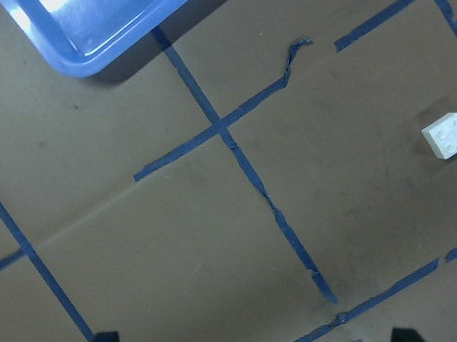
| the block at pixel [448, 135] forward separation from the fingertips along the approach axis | 0.260 m |
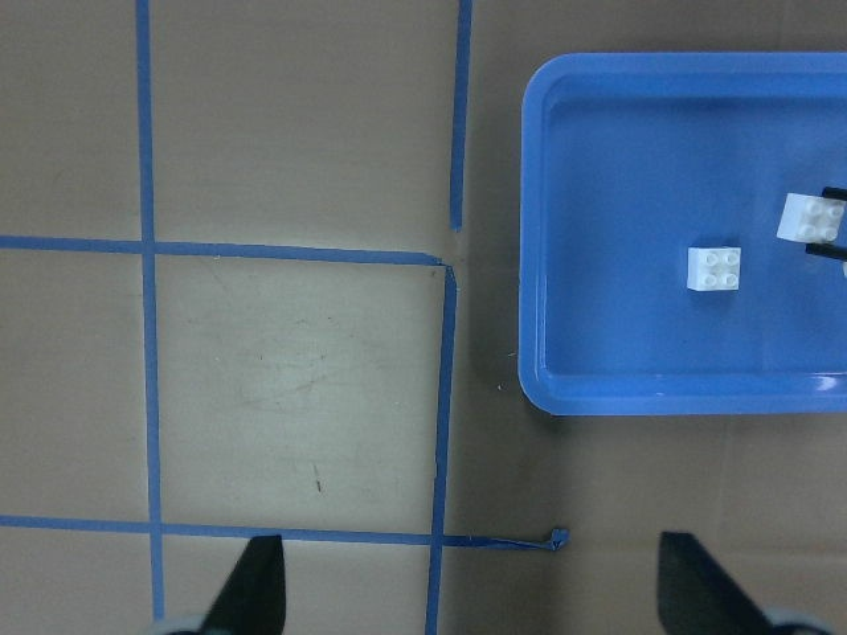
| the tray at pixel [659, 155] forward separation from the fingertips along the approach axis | 0.333 m |
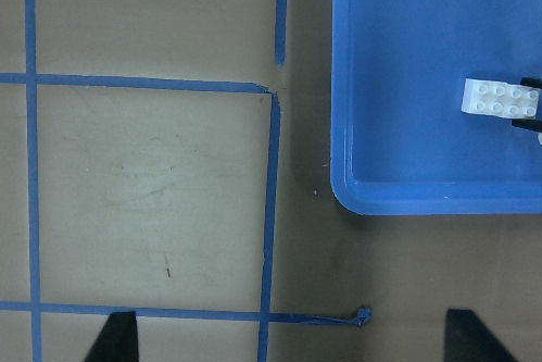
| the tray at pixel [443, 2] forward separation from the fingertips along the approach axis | 0.340 m |
